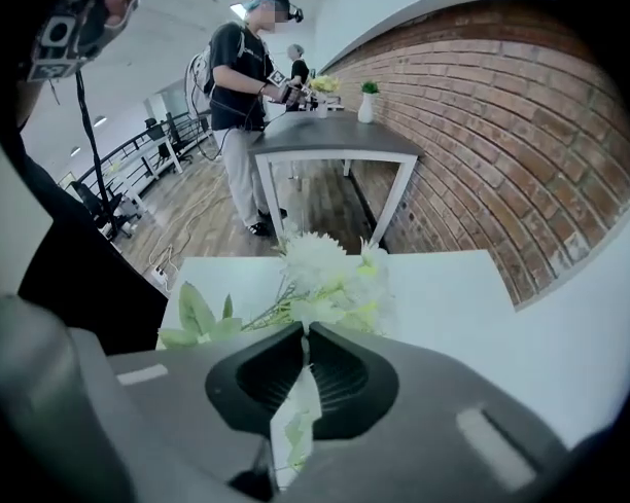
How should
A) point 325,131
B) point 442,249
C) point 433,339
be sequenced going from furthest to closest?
1. point 325,131
2. point 442,249
3. point 433,339

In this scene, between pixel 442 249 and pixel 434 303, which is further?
pixel 442 249

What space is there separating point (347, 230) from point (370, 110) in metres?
0.882

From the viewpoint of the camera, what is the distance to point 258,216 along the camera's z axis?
1.280 meters

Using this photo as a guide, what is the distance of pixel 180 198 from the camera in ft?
5.363

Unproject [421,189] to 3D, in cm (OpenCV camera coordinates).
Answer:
(50.6, -28.9, 62.8)

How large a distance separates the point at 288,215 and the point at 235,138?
29.77 inches

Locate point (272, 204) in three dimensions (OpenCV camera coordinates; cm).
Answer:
(-22.9, -25.6, 79.6)

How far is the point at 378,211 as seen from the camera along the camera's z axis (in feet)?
3.590

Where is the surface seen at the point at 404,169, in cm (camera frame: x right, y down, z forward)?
(43.0, -39.2, 63.9)

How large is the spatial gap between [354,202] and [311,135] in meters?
0.913

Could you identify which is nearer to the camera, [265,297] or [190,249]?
[265,297]

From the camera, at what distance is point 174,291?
0.184 m

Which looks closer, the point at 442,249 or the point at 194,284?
the point at 194,284

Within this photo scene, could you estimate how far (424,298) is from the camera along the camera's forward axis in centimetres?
18.9

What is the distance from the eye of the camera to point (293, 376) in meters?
0.096

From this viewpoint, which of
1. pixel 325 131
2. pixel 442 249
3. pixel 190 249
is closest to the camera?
pixel 442 249

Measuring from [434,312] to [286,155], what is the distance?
684mm

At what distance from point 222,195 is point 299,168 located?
1.000m

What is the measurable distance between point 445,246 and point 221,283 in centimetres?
74.4

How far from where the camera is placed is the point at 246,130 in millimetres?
735

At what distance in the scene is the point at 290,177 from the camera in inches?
66.89

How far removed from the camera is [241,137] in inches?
28.90
